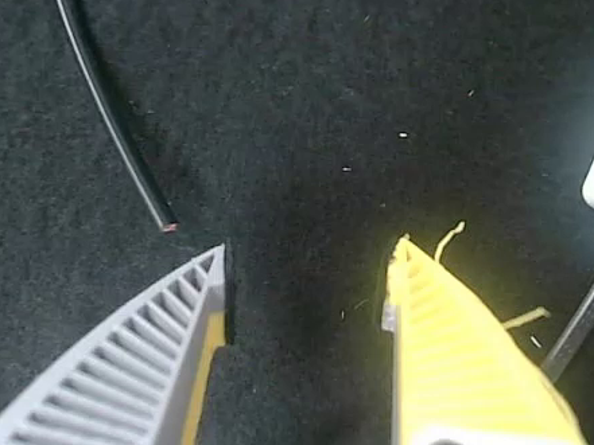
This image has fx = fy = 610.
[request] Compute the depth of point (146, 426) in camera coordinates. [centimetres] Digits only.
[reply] 7.8
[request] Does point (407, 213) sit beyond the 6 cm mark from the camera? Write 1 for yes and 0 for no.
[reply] 1
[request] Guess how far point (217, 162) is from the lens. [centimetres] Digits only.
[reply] 14.6
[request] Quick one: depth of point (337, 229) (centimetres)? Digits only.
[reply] 14.6
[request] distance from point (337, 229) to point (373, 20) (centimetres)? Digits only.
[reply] 5.1
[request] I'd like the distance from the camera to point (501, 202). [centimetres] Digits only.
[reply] 14.6
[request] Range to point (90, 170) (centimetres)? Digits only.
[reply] 14.6
